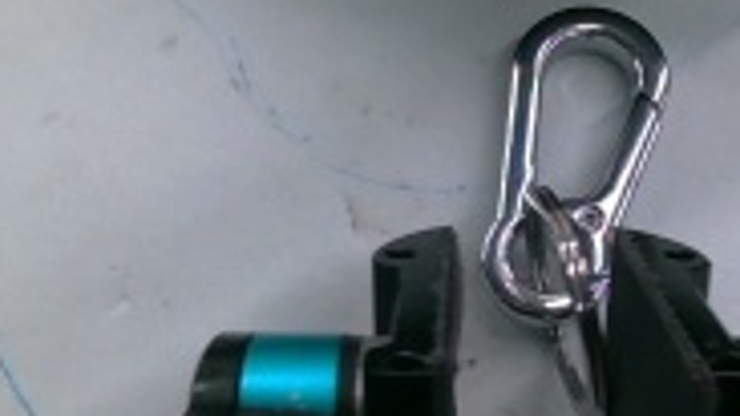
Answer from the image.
Along the camera's viewing axis, the point at (x=305, y=119) is 13.7 cm out.
From the viewpoint of this photo, the small silver metal carabiner clip at (x=576, y=163) is 13.0 cm away.
Seen from the camera, the point at (x=649, y=78) lies at a depth of 13.0 cm.
The range offset of the point at (x=86, y=401) beyond the point at (x=430, y=377) is 5.4 cm.
Along the camera's viewing axis, the point at (x=119, y=94) is 14.2 cm out.
Taking depth into account, the small silver metal carabiner clip at (x=576, y=163) and the point at (x=119, y=94) are 7.1 cm apart.
The point at (x=74, y=413) has a depth from the camera of 12.8 cm.
